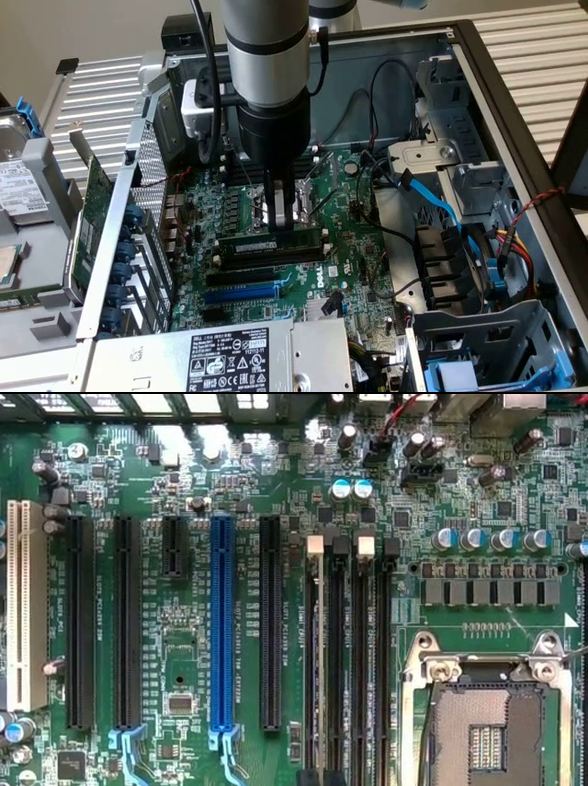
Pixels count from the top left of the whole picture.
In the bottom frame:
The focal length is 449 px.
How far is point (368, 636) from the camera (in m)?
0.196
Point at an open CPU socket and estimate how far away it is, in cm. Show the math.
Location: (489, 749)
Opposite edges: (399, 741), (571, 741)
Apparent size = 571 - 399 = 172 px
Physical size ≈ 7.8 cm
Distance from the camera = focal length · physical size / apparent size = 449 · 7.8 / 172 = 20.4 cm
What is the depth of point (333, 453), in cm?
19.7
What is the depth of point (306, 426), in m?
0.197
